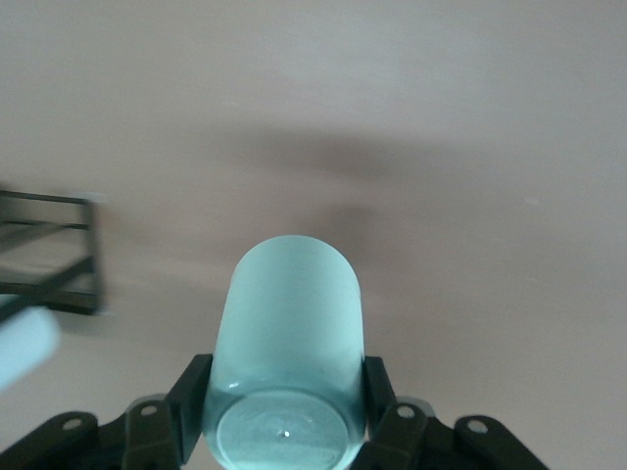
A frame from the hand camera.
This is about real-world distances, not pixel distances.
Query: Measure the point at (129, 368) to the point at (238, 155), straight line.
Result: 0.295 m
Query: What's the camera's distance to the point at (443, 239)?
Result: 0.362 m
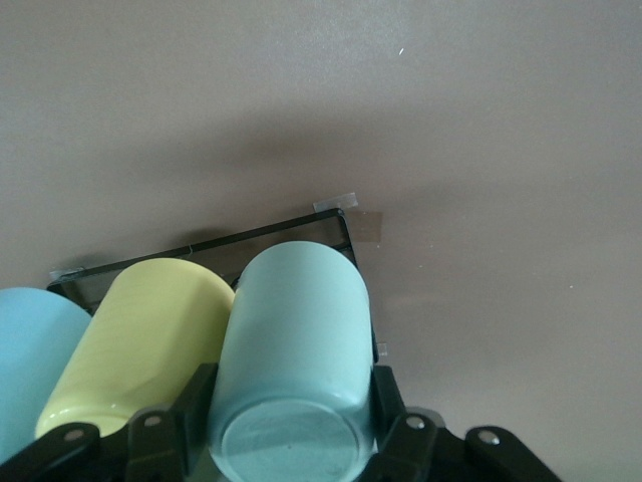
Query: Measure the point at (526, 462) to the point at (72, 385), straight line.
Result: 0.148 m
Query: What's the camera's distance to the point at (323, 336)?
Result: 0.135 m
